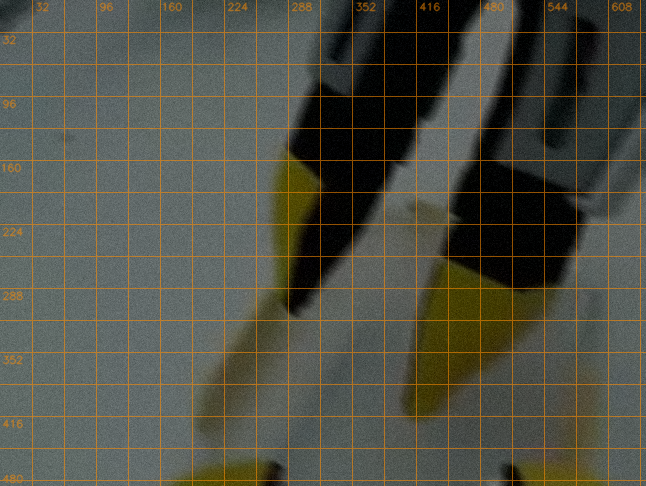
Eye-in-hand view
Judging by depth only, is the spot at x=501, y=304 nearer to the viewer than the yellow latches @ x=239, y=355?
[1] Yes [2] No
1
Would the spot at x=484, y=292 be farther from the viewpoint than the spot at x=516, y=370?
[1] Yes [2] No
2
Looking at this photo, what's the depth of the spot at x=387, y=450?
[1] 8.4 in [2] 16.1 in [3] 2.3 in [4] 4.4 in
1
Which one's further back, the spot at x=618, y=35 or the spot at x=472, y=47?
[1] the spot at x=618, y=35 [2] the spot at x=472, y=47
2
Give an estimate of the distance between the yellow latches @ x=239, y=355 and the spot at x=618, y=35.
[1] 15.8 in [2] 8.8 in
2
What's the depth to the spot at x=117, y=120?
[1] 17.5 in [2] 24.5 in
1
